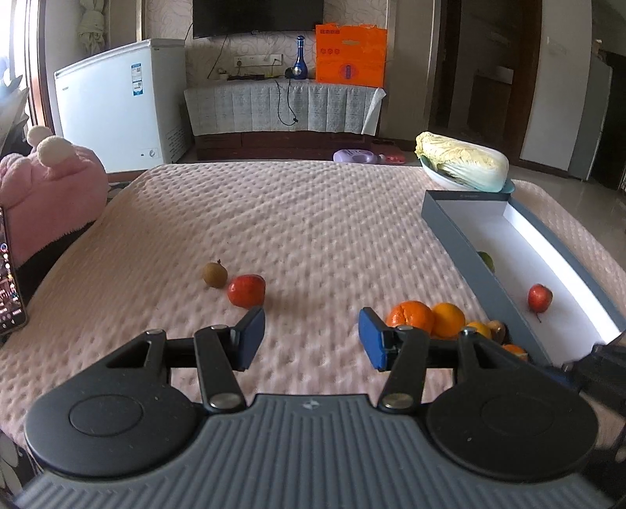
Please identify which of the red fruit located at (247,291) and the spot at (131,173) is nearest the camera.
=> The red fruit located at (247,291).
Measure the straight-line distance from the spot at (414,140) to the red fruit located at (247,291).
=> Approx. 220.0 centimeters.
What distance is the spot at (208,222) from the camera at?
=> Approx. 38.0 centimeters.
Which is closer to where the photo was taken from, the spot at (270,224) or the spot at (370,130)?
=> The spot at (270,224).
Can you tell me whether the spot at (414,140) or the spot at (207,113) is closer to the camera?
=> The spot at (207,113).
If I'm looking through this camera, how far away is the spot at (103,63)?
=> Approx. 113.3 centimeters.
Work out how far the spot at (270,224) is from the spot at (131,173).
=> Approx. 40.8 centimeters.
In three-dimensional space, how far apart are the spot at (208,222) and the spot at (370,130)?
=> Approx. 155.2 centimeters.
